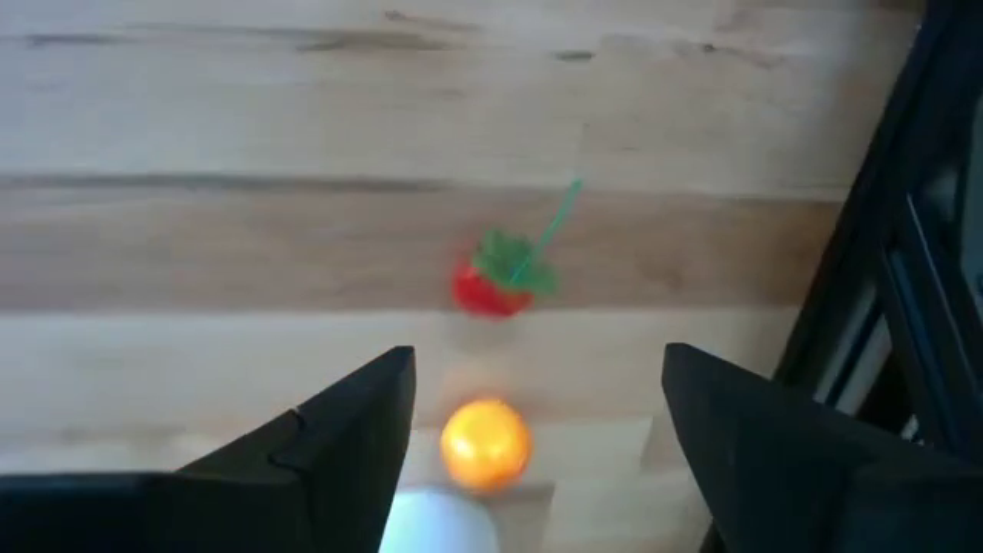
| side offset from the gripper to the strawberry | 0.010 metres to the left |
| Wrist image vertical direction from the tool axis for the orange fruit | Down |
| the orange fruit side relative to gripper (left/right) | Left |
